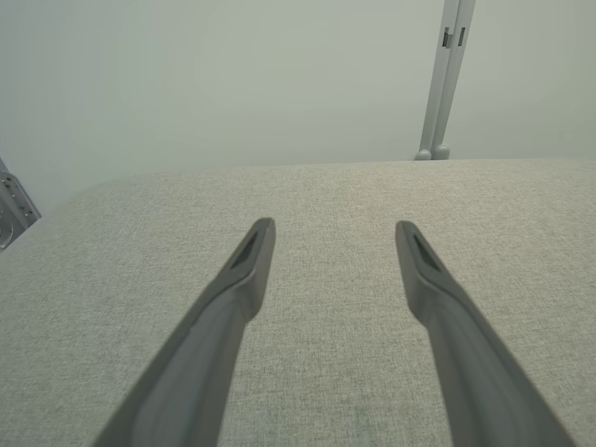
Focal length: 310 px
[INFO] upright post (x, y): [444, 81]
[INFO] the spot at [403, 147] / the spot at [98, 234] distance: 0.61 m
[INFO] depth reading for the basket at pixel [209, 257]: not in view
